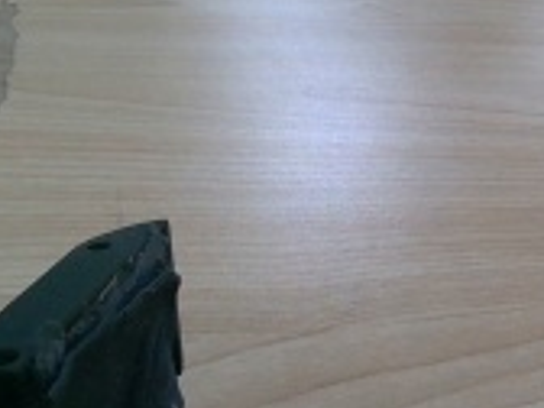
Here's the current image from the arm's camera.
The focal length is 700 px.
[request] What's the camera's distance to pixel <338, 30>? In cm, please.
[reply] 25.7 cm.
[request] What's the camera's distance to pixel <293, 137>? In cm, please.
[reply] 20.4 cm.
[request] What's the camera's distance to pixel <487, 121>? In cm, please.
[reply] 22.3 cm.
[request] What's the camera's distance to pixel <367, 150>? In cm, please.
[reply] 20.4 cm.
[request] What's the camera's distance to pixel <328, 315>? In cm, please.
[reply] 15.5 cm.
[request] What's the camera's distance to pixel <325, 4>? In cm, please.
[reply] 27.2 cm.
